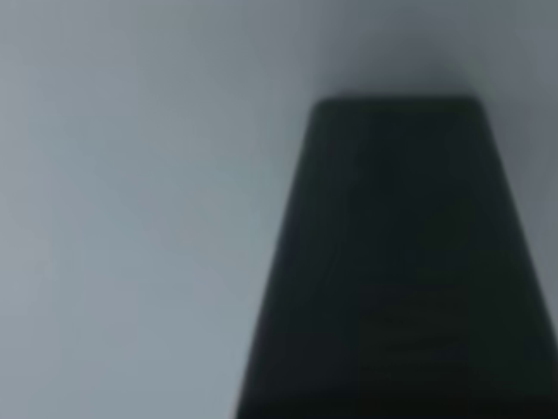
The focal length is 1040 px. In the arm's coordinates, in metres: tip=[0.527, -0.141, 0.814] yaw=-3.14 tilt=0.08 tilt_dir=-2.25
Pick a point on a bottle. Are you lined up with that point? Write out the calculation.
Bottle: pixel (402, 287)
Going straight down, the gripper lands at: (397, 385)
Error right in the picture ≈ 0.001 m
Error up in the picture ≈ 0.010 m
Picture right, in the arm's axes = (cos(yaw), sin(yaw)) = (cos(-3.14), sin(-3.14)) = (-1.000, -0.002)
Picture up, in the arm's axes = (-sin(yaw), cos(yaw)) = (0.002, -1.000)
Move = error right · picture right + error up · picture up = 0.001 · (-1.000, -0.002) + 0.010 · (0.002, -1.000) = (-0.001, -0.010) m
Goal = tip + move = (0.527, -0.141) + (-0.001, -0.010) = (0.526, -0.151) m
Distance to move = √((-0.001)² + (-0.010)²) = 0.010 m
Lined up (within 0.02 m)? 0.010 < 0.02, so yes
